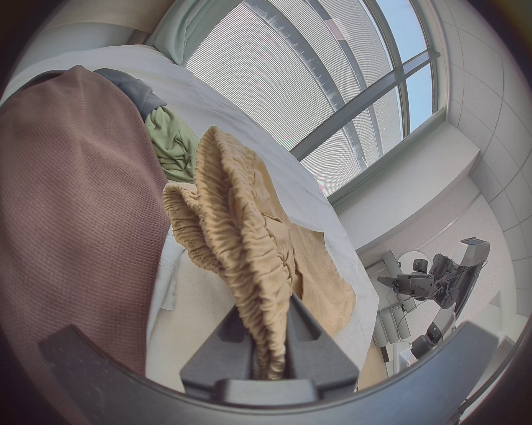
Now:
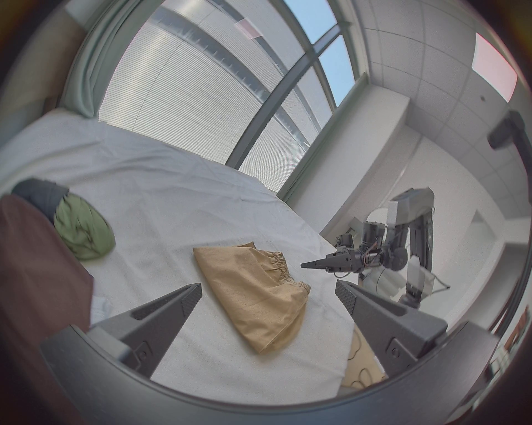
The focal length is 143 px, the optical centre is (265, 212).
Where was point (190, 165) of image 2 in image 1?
[266, 141]
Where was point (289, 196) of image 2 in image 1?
[334, 206]
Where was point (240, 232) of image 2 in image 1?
[307, 217]
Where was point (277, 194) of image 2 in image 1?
[327, 199]
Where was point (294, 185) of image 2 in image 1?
[343, 197]
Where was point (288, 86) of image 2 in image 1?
[368, 99]
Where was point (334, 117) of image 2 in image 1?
[403, 144]
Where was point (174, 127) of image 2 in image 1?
[255, 102]
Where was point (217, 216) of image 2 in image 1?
[290, 195]
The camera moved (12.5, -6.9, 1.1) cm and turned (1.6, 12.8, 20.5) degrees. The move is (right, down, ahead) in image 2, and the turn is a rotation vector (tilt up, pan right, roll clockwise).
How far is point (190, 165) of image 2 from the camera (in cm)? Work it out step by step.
Same point in image 1: (266, 141)
Lens distortion: too large to triangulate
Depth by eye: about 76.2 cm
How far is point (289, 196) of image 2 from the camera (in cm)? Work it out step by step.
Same point in image 1: (334, 206)
Lens distortion: small
With the camera's turn undone = (334, 206) rotated by (-1.6, -12.8, -20.5) degrees = (293, 194)
Parallax in x = 293 - 289 = 4 px, too small to triangulate
Depth by eye: about 221.5 cm
